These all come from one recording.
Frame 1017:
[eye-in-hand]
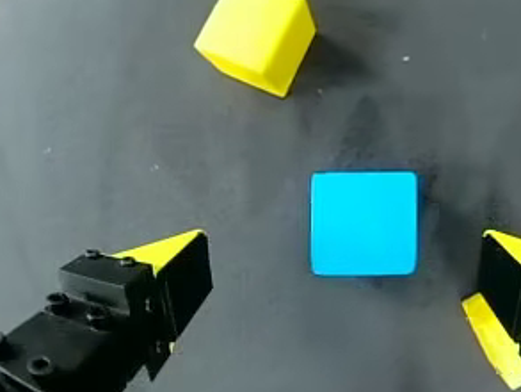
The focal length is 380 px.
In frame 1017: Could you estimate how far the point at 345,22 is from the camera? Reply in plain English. 13.4 centimeters.
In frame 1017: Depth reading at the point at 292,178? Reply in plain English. Roughly 14.0 centimeters.
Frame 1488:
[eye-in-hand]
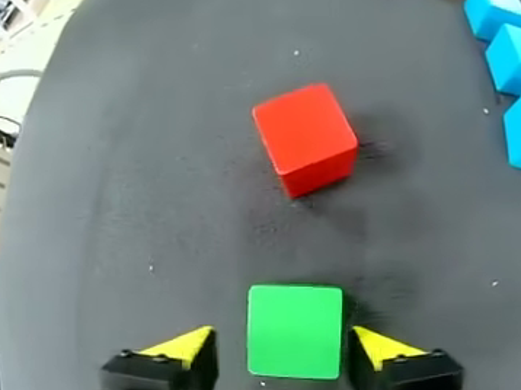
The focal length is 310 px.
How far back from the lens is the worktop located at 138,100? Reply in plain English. I'd estimate 16.4 centimeters.
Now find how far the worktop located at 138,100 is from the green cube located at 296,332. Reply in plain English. My estimate is 14.9 centimeters.
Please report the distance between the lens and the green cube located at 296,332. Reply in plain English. 8.6 centimeters, roughly.
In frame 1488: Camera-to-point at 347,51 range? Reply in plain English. I'd say 14.6 centimeters.
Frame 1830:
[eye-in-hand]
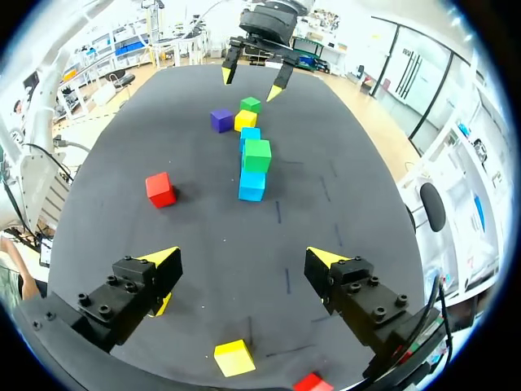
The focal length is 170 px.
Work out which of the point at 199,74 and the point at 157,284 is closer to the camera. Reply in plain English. It's the point at 157,284.
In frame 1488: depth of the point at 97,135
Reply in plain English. About 16.5 centimeters.
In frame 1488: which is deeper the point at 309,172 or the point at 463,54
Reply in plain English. the point at 463,54
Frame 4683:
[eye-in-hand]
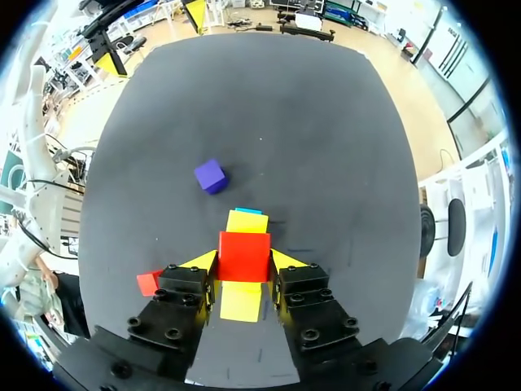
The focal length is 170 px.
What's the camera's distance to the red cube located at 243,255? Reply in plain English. It's roughly 9.9 centimeters from the lens.
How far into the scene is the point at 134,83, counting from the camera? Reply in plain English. 30.4 centimeters from the camera.
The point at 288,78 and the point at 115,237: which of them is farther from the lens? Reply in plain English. It would be the point at 288,78.
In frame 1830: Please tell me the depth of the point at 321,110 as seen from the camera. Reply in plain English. 39.6 centimeters or so.
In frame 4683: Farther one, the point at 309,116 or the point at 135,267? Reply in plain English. I'd go with the point at 309,116.
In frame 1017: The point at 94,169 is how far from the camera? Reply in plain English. 16.8 centimeters or so.
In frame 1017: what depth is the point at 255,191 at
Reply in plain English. 14.4 centimeters.
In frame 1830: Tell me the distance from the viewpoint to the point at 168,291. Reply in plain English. About 7.8 centimeters from the camera.
